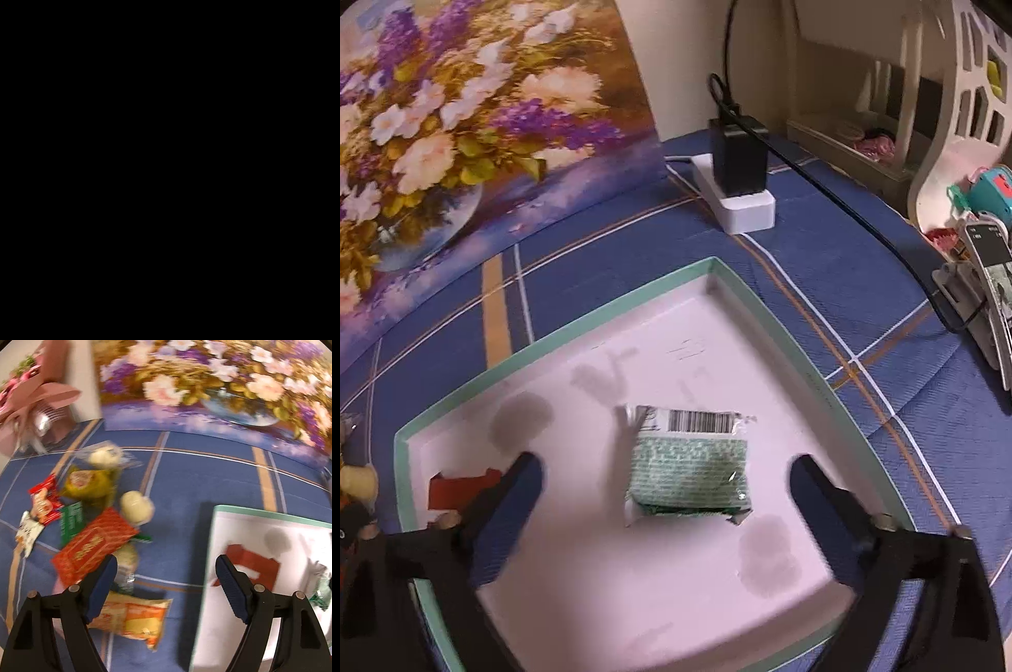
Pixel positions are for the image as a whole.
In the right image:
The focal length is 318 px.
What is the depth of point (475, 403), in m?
0.21
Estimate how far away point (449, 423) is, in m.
0.21
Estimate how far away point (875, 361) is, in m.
0.18
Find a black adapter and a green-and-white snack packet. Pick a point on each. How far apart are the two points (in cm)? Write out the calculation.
Black adapter: at (737, 176), depth ≈ 22.3 cm
Green-and-white snack packet: at (687, 465), depth ≈ 14.7 cm
Gap across the image ≈ 20.9 cm
Depth gap = 22.3 − 14.7 = 7.6 cm
Straight-line distance = √(gap across the image² + depth gap²) = √(20.9² + 7.6²) = 22.2 cm
